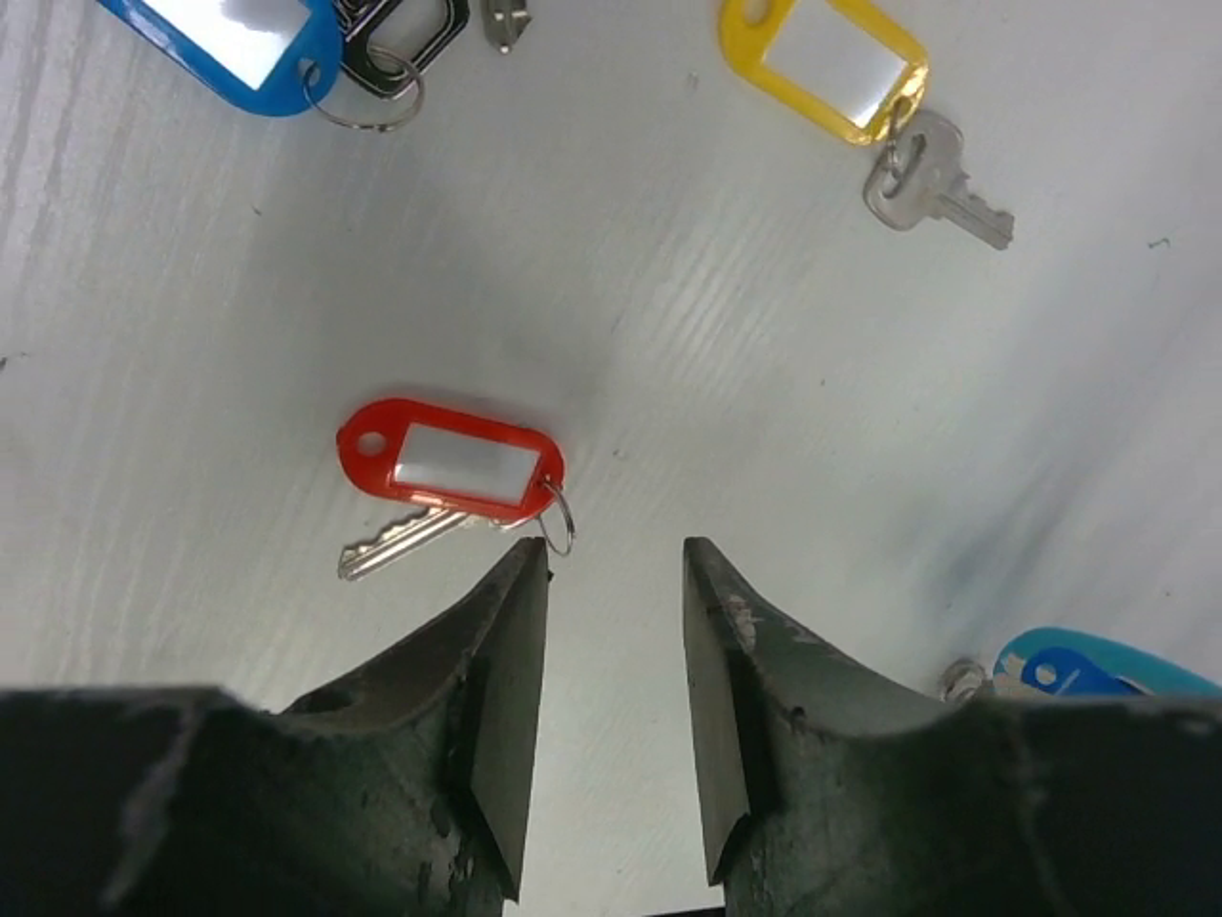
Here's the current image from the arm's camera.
The red tag located at (405, 449), length end to end?
5.1 cm

Is the breadth of the red tag located at (405, 449) smaller than 1 cm? Reply YES or NO.
NO

Can you tell how far the blue tag located at (249, 48) is from the camera?
10.8 cm

What is the distance between the yellow-tagged key located at (833, 58) and the blue tag located at (249, 48), measured point to point?
10.5 cm

